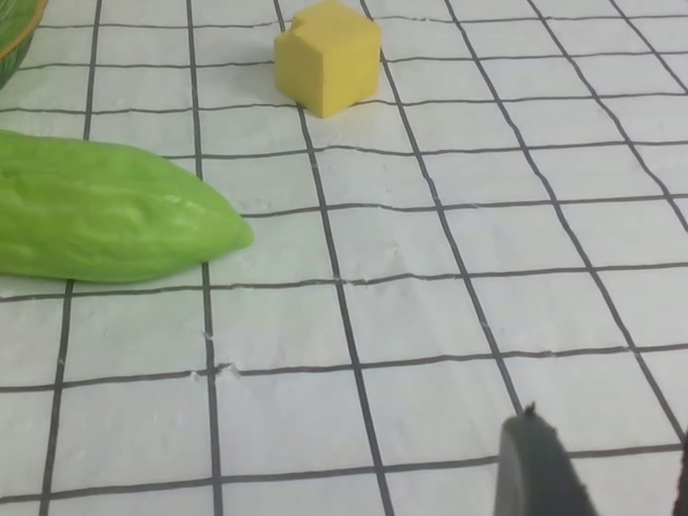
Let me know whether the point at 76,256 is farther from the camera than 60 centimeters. nope
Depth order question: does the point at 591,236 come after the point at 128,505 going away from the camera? yep
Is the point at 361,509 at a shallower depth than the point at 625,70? yep
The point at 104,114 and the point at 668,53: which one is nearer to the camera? the point at 104,114
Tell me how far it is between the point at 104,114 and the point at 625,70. 26.0 centimeters
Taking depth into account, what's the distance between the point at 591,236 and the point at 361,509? 15.8 centimeters
